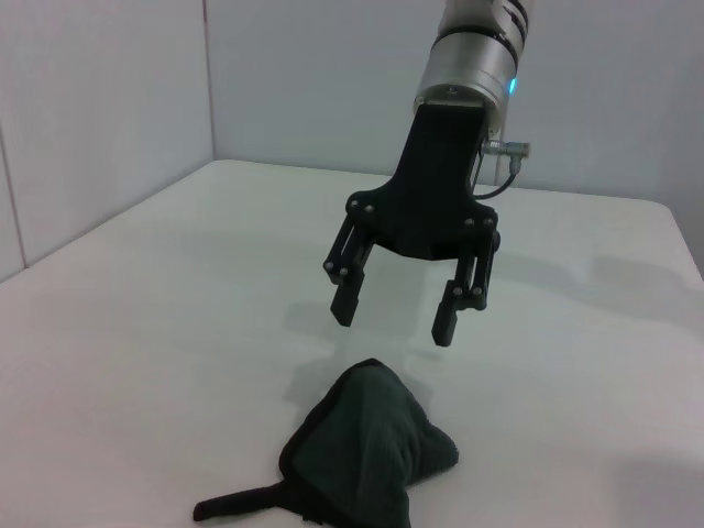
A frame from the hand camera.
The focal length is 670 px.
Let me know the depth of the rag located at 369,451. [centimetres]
37.6 centimetres
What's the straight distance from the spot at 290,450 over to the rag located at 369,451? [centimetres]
4.9 centimetres
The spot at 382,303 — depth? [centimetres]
57.0 centimetres
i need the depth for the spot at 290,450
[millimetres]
395 millimetres
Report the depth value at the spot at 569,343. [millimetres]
518 millimetres
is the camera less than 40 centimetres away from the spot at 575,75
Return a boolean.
false
